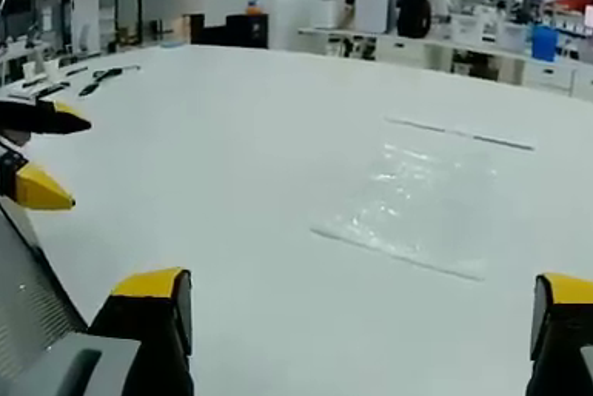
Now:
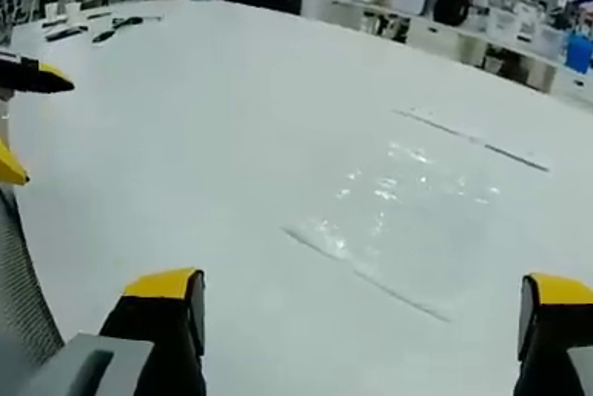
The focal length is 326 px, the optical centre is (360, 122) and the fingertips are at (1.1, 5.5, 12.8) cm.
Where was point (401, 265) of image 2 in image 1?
[423, 243]
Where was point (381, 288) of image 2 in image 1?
[412, 264]
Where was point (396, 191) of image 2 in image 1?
[400, 185]
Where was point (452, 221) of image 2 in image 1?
[458, 201]
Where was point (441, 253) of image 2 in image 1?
[456, 228]
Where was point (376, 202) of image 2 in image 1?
[385, 196]
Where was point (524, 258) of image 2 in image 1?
[531, 223]
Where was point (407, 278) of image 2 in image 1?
[432, 252]
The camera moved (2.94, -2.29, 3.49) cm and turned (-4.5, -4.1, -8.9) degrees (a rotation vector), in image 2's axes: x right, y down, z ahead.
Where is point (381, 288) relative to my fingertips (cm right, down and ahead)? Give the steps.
Match in image 1: (412, 264)
Lens distortion: too large to triangulate
Estimated depth ~ 24.3 cm
Right of the camera ~ 1.7 cm
Down from the camera ~ 13.7 cm
From the fingertips = (right, down, depth) - fingertips = (1.7, 13.7, 24.3) - (1.1, 5.5, 12.8) = (0.6, 8.2, 11.5) cm
Would the fingertips close on that exact spot? no
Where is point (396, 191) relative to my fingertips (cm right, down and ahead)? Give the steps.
Match in image 1: (400, 185)
Lens distortion: small
With the camera's turn undone = (400, 185) rotated by (4.5, 4.1, 8.9) degrees = (415, 167)
Disparity in y = 167 - 191 = -24 px
Pixels from centre = 167 - 122 = 45 px
Depth = (focal length * move down - pixels from centre * move ahead) / disparity = (326 * (-2.29) - 45 * 3.49) / (-24) = (-746.54 - 157.05) / (-24) = -903.59 / (-24) = 37.6 cm
Right of the camera ~ 4.3 cm
Down from the camera ~ 8.2 cm
From the fingertips = (right, down, depth) - fingertips = (4.3, 8.2, 37.6) - (1.1, 5.5, 12.8) = (3.2, 2.7, 24.8) cm
Would the fingertips close on that exact spot? no
